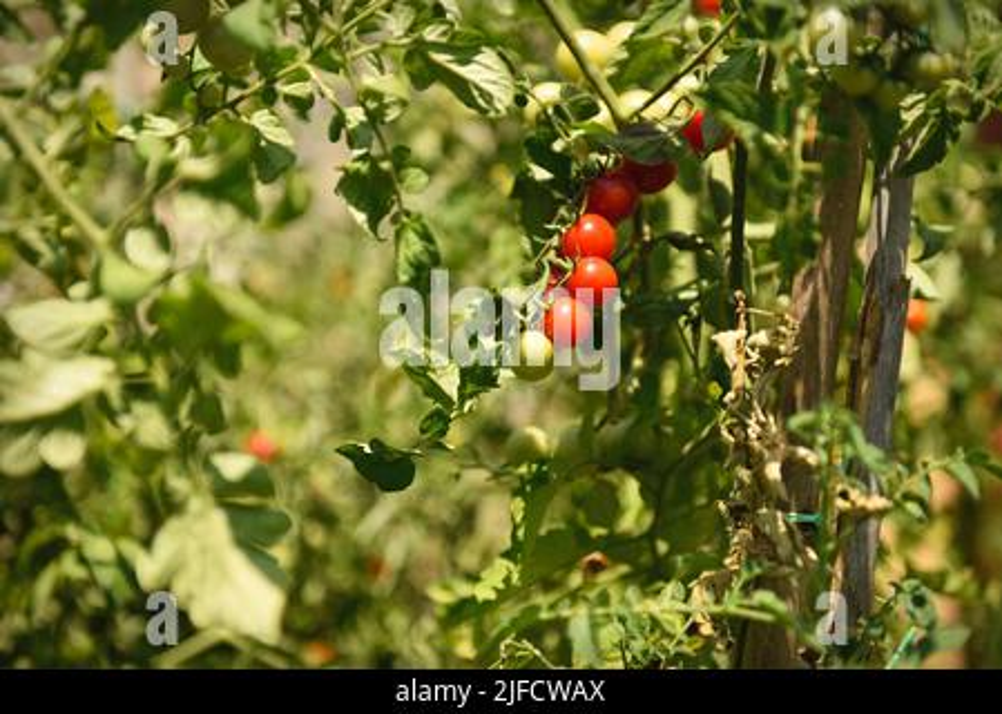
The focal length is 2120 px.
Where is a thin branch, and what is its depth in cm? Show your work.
Position in the image: (744, 193)
Opposite edges: (730, 293), (766, 50)
Span in the image = √((766 - 730)² + (293 - 50)²) = 246 px
True span ≈ 12.8 cm
Distance from the camera = focal length · true span / span in the image = 2120 · 12.8 / 246 = 110.3 cm
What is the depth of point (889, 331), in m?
1.092
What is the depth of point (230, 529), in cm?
90.8
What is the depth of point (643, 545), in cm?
126.8
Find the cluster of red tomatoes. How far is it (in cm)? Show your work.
Position in the image: (601, 248)
Opposite edges: (518, 375), (695, 112)
Span in the image = √((695 - 518)² + (375 - 112)²) = 317 px
True span ≈ 16.2 cm
Distance from the camera = focal length · true span / span in the image = 2120 · 16.2 / 317 = 108.3 cm
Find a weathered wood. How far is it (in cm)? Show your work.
Position in the image: (815, 342)
Opposite edges: (771, 663), (851, 105)
Span in the image = √((851 - 771)² + (663 - 105)²) = 564 px
True span ≈ 29.1 cm
Distance from the camera = focal length · true span / span in the image = 2120 · 29.1 / 564 = 109.4 cm
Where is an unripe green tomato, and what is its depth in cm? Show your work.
Position in the image: (224, 47)
Opposite edges: (204, 30), (248, 70)
Span in the image = √((248 - 204)² + (70 - 30)²) = 59 px
True span ≈ 3.0 cm
Distance from the camera = focal length · true span / span in the image = 2120 · 3.0 / 59 = 107.8 cm
